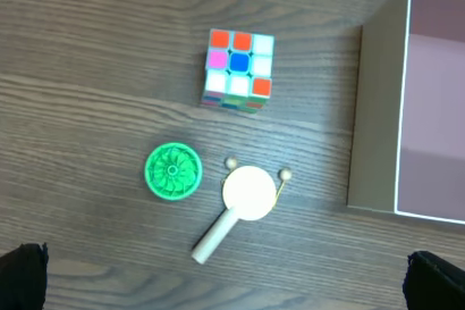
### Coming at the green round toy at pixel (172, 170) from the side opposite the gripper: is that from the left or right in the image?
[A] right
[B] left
[B]

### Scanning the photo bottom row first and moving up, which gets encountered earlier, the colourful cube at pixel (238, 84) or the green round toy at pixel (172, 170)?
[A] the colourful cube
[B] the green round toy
[B]

